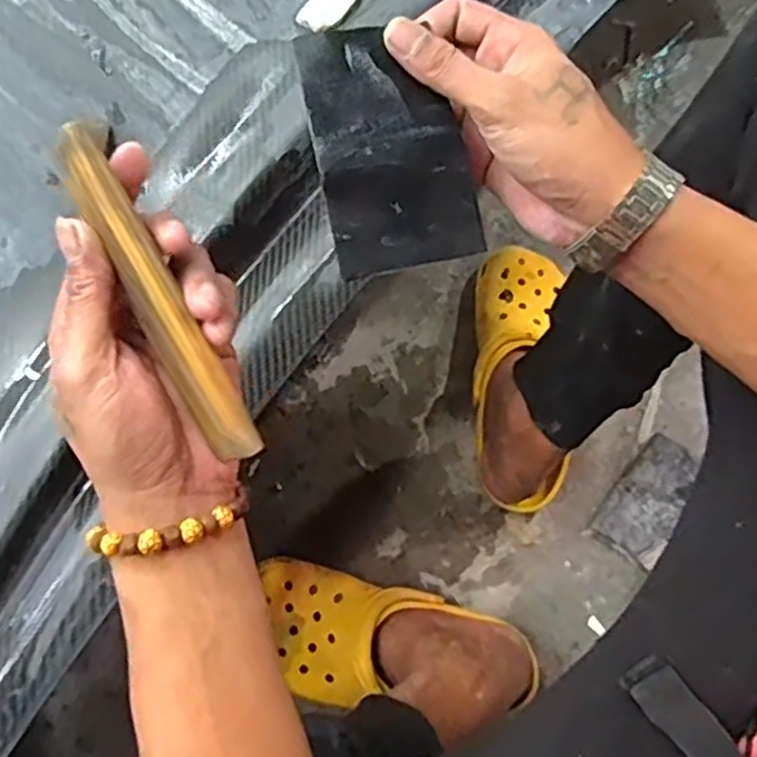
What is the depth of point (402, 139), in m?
0.345
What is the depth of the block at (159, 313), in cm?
31.1
